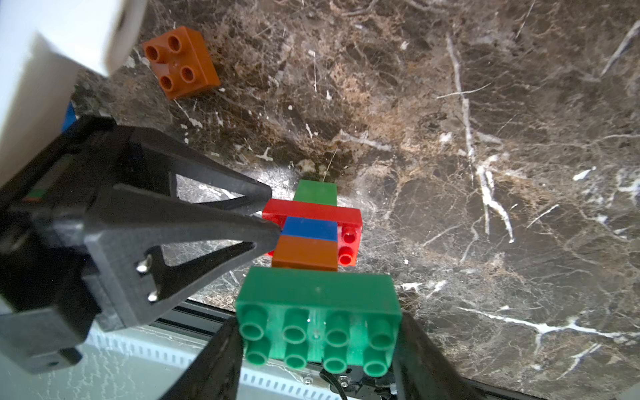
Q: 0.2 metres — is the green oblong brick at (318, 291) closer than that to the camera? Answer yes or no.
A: yes
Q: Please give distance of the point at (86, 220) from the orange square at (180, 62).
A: Looks like 0.110 metres.
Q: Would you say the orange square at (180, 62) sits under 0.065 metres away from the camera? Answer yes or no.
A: no
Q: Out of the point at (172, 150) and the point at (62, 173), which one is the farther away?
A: I'd go with the point at (172, 150).
